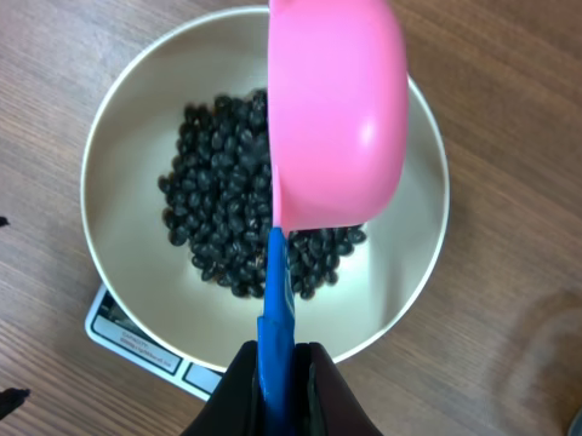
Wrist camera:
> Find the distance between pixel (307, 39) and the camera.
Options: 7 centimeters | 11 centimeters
11 centimeters
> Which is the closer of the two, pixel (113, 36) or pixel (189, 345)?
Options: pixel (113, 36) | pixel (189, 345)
pixel (189, 345)
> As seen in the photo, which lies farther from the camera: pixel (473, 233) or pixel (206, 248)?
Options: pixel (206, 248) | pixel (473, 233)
pixel (473, 233)
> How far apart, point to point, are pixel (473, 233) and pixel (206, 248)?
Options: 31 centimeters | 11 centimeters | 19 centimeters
19 centimeters
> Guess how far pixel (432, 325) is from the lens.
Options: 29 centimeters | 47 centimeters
29 centimeters
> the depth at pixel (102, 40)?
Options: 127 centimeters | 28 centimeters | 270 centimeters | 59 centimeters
28 centimeters
